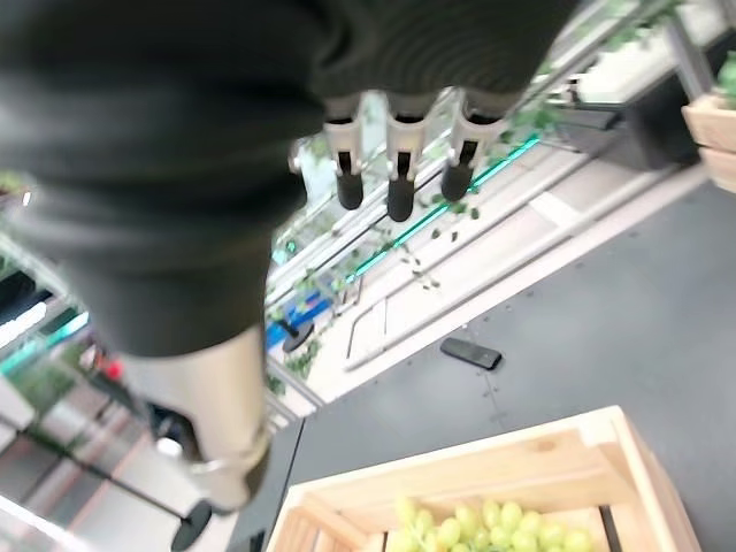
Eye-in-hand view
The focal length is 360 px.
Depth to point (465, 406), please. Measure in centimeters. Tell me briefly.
It's 65.5 cm away.
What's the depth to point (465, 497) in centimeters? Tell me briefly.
The depth is 41.2 cm.
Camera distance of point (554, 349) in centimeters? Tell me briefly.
Estimated at 61.8 cm.
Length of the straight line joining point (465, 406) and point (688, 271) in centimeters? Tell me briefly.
Straight line: 39.9 cm.
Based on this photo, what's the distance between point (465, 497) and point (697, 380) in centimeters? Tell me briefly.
Estimated: 30.7 cm.
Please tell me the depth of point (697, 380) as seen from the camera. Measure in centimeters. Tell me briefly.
42.6 cm, roughly.
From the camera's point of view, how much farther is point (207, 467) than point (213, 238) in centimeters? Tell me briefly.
Roughly 3.2 cm.
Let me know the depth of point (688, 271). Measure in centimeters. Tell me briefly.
Its depth is about 55.0 cm.
